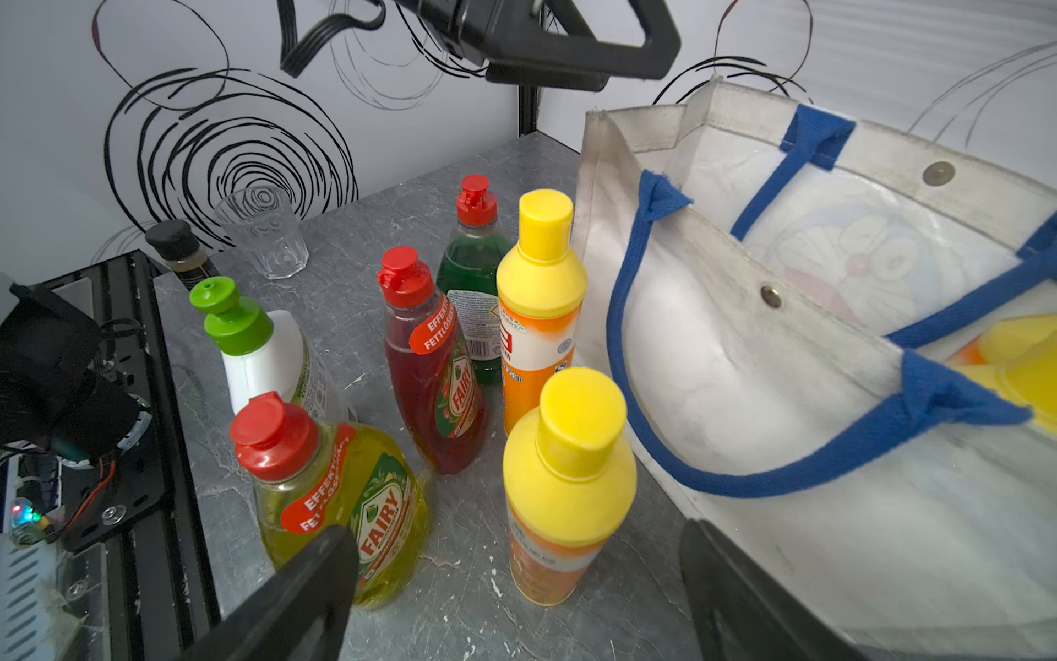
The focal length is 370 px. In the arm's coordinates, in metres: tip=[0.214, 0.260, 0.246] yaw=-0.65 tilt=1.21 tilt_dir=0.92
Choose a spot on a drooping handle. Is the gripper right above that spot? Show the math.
Drooping handle: at (738, 485)
Going straight down, the gripper lands at: (519, 642)
Error right in the picture ≈ 0.129 m
Error up in the picture ≈ 0.059 m
Picture right, in the arm's axes = (cos(yaw), sin(yaw)) = (cos(-0.65), sin(-0.65)) = (0.796, -0.605)
Picture up, in the arm's axes = (-sin(yaw), cos(yaw)) = (0.605, 0.796)
Move = error right × picture right + error up × picture up = 0.129 × (0.796, -0.605) + 0.059 × (0.605, 0.796) = (0.138, -0.031) m
Goal = tip + move = (0.214, 0.260) + (0.138, -0.031) = (0.352, 0.229) m
Length of the move = √(0.138² + (-0.031)²) = 0.141 m
Lined up (within 0.02 m)? 0.141 ≥ 0.02, so no
